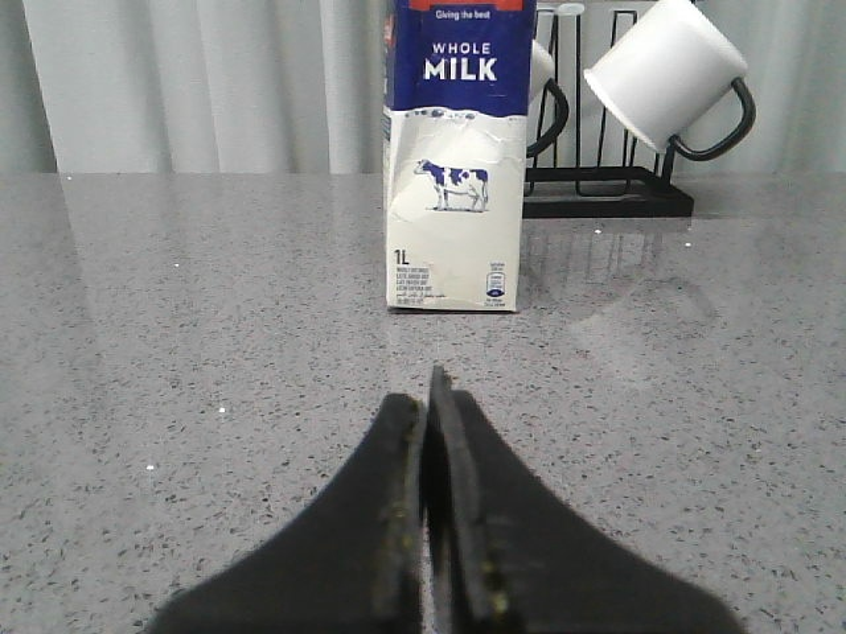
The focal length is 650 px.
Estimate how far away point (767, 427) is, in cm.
26.8
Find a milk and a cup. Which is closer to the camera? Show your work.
Milk: pixel (456, 56), depth ≈ 31.6 cm
Cup: pixel (674, 65), depth ≈ 46.9 cm
Comparison: 31.6 < 46.9
Answer: milk
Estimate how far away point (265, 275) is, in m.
0.43
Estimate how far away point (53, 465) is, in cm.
24.9
